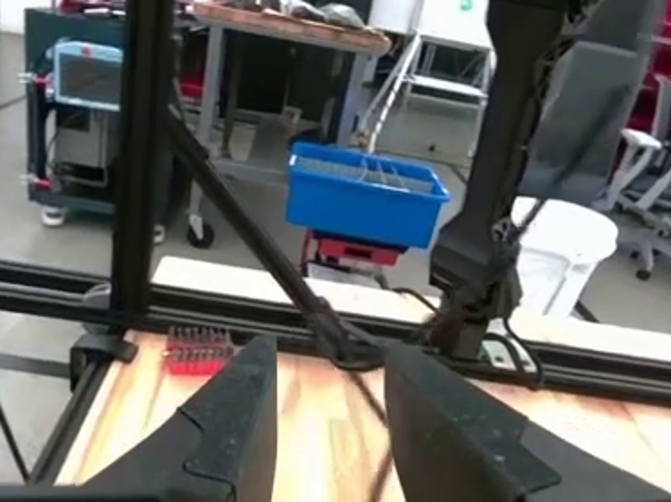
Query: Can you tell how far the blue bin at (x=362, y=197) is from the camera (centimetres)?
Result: ~197.9 centimetres
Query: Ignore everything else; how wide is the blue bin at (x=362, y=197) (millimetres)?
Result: ~512 millimetres
